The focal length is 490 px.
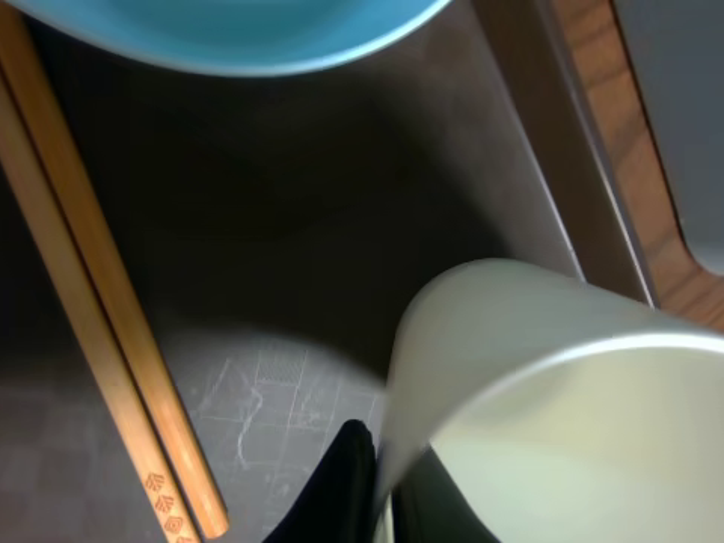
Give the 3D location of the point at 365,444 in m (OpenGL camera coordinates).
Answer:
(0.001, -0.029, -0.083)

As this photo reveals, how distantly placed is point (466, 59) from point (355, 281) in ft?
0.24

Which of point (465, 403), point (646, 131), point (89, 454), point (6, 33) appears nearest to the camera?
point (465, 403)

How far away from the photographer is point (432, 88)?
0.14 metres

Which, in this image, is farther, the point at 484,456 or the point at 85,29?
the point at 484,456

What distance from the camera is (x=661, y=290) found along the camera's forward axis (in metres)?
0.18

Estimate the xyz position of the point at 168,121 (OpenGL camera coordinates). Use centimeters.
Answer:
(-4.8, 3.8, -12.3)

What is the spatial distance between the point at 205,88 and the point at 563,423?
13.1cm

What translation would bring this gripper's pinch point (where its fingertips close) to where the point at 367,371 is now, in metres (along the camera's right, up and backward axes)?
(0.000, 0.003, -0.055)

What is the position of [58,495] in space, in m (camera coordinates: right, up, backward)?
(-0.080, -0.059, -0.130)

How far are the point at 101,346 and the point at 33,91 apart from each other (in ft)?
0.20

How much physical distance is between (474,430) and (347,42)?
0.347 feet

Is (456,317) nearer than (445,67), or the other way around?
(456,317)

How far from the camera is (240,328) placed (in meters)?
0.14

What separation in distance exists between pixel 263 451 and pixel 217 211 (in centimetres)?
7.1

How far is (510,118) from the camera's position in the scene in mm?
151

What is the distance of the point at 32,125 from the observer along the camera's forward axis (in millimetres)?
112

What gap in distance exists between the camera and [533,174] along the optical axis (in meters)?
0.15

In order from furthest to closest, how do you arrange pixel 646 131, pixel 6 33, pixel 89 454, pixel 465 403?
1. pixel 646 131
2. pixel 89 454
3. pixel 6 33
4. pixel 465 403

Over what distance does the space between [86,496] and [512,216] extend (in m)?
0.15

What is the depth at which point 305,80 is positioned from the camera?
0.13 m

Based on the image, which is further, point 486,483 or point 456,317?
point 486,483

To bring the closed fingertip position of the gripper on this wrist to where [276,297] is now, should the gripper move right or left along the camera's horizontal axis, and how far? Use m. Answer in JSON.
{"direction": "left", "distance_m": 0.025}

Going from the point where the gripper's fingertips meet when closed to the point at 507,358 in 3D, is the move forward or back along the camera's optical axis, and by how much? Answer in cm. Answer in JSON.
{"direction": "back", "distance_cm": 2.0}

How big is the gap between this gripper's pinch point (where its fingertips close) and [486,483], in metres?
0.06

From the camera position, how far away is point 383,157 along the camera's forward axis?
0.14 m

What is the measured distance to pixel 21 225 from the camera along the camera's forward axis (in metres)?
0.12
